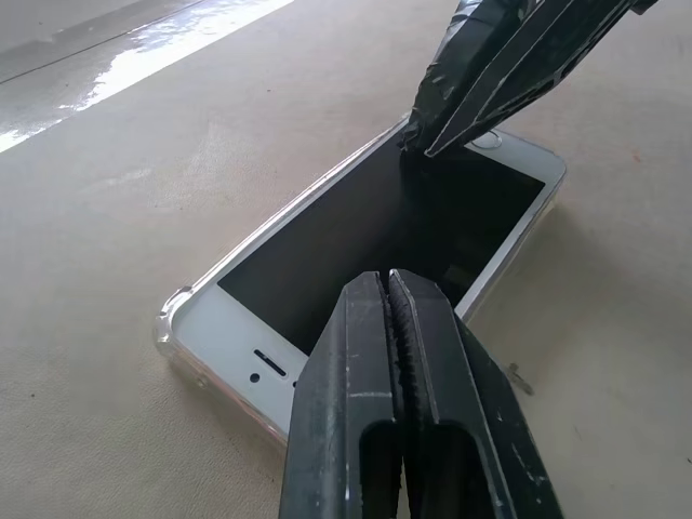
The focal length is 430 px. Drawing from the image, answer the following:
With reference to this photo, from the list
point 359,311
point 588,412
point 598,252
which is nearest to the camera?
point 359,311

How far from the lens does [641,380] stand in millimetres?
106

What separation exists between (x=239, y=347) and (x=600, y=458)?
3.35 inches

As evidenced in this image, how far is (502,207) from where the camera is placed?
13.2cm

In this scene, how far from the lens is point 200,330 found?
100 mm

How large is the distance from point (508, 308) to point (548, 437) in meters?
0.034

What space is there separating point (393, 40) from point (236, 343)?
0.172 meters

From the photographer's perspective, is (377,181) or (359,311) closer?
(359,311)

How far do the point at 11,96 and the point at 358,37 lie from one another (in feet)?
0.475

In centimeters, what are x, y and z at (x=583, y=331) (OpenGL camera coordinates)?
(6.4, -1.9, -11.4)

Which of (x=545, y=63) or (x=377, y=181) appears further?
(x=377, y=181)

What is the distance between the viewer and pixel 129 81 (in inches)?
6.54

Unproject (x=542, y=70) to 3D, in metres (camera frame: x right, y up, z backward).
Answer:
(0.050, 0.049, -0.109)

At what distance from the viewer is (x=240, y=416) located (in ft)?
0.314

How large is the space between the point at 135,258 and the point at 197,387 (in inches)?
1.70

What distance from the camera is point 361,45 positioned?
0.649 feet

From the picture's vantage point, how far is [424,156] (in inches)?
5.56

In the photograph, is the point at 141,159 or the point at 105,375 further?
the point at 141,159

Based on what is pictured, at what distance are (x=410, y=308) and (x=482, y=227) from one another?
62 millimetres

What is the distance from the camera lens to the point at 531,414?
99mm

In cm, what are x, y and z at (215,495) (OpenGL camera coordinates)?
(-2.7, -4.8, -8.7)

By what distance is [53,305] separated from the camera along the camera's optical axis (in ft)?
0.359

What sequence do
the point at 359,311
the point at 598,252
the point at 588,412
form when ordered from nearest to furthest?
the point at 359,311 → the point at 588,412 → the point at 598,252
